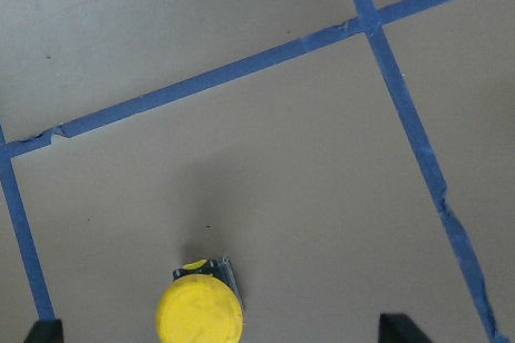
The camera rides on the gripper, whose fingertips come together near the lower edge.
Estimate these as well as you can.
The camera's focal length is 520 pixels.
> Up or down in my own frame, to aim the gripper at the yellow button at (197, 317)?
Down.
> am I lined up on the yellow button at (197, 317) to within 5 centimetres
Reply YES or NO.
YES.
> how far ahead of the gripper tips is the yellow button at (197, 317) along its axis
Roughly 6.5 centimetres.
